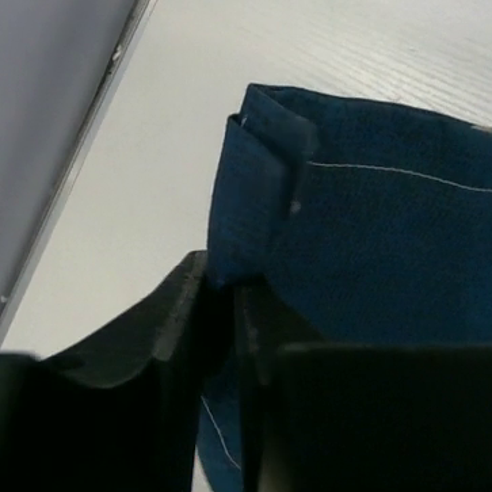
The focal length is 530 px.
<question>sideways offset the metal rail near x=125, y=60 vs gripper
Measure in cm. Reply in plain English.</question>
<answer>6 cm to the left, roughly.</answer>
